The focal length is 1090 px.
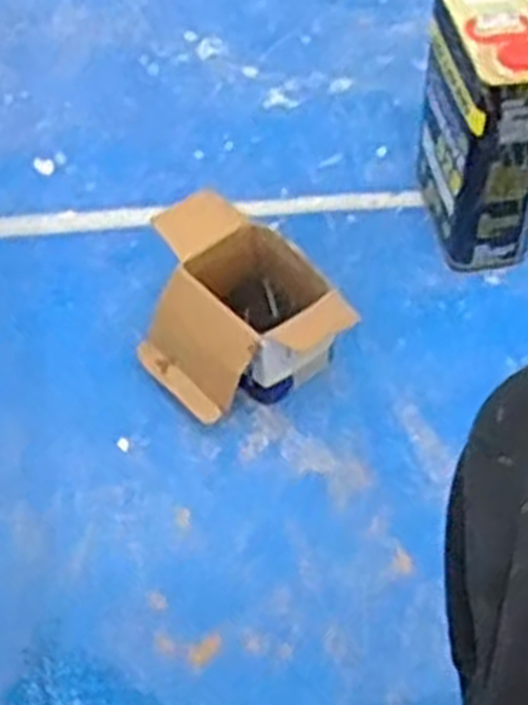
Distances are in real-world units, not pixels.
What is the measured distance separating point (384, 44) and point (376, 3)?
0.087 meters

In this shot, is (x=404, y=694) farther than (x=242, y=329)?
No

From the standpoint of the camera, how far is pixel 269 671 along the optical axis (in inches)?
34.59

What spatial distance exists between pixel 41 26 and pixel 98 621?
0.786 meters

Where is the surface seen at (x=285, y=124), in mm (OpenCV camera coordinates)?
(26, -255, 1279)

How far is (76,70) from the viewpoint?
1.348 metres

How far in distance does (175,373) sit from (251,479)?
124 mm

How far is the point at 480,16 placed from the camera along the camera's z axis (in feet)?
3.324

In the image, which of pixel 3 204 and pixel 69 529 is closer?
pixel 69 529

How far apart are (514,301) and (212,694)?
51.2cm

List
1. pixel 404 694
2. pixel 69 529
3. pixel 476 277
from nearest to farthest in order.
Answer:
pixel 404 694 < pixel 69 529 < pixel 476 277

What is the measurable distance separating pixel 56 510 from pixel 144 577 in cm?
10.7

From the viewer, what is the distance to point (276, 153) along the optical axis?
1260 mm

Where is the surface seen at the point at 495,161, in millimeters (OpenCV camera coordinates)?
(219, -177, 1036)

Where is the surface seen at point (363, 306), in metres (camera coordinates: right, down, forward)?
(0.104, -0.046, 1.142)

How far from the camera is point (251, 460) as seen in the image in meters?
1.011

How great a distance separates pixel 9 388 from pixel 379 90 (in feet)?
1.862

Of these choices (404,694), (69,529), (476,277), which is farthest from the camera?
(476,277)

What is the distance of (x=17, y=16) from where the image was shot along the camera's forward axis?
4.609 feet

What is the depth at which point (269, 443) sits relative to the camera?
3.352ft

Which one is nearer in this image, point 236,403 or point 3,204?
point 236,403

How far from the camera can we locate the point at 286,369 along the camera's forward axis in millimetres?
1006

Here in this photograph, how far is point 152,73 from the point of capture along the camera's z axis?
4.449 ft
